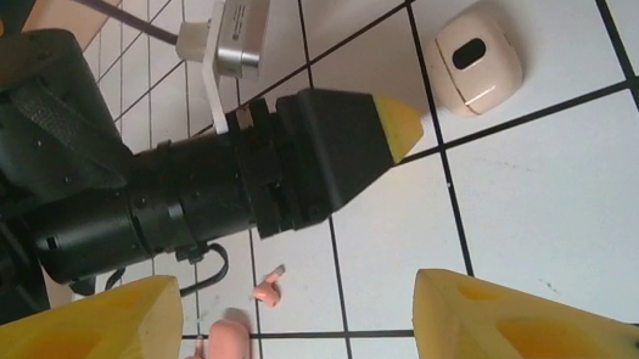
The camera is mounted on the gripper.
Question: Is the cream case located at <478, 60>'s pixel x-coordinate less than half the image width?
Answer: no

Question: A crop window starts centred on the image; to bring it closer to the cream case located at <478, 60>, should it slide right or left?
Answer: right

